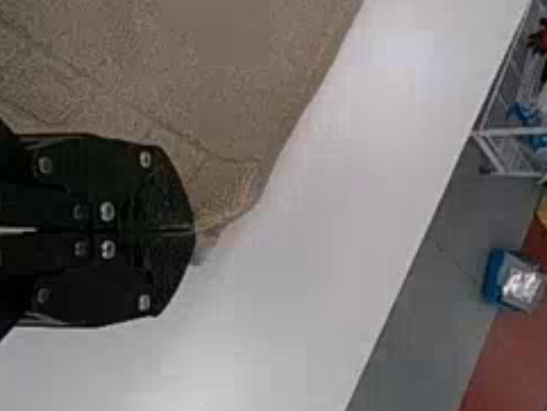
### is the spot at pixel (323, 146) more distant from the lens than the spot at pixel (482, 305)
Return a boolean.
false

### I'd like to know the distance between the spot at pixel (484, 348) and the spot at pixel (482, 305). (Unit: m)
0.196 m

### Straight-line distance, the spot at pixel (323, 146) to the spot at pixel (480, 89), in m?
0.201 m

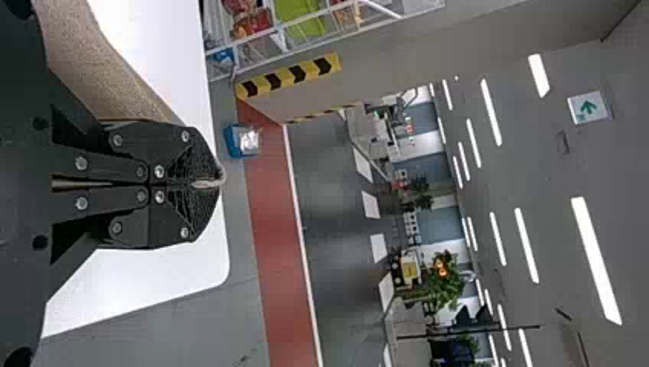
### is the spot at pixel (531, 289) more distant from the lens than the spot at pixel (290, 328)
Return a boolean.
true

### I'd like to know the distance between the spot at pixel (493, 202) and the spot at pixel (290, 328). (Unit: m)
6.667 m

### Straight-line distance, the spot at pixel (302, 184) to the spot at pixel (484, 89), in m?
4.535 m

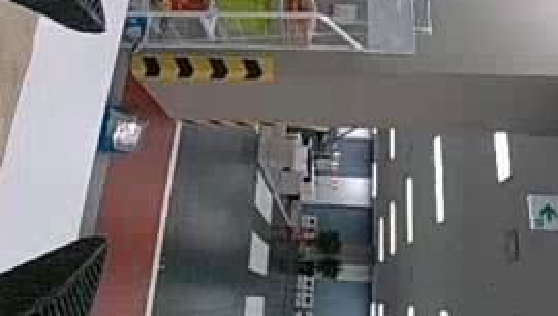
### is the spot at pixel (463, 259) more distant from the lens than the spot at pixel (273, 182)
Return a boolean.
false

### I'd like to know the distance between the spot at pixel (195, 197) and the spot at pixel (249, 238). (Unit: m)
2.674 m

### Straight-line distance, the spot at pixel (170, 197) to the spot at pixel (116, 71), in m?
1.207 m

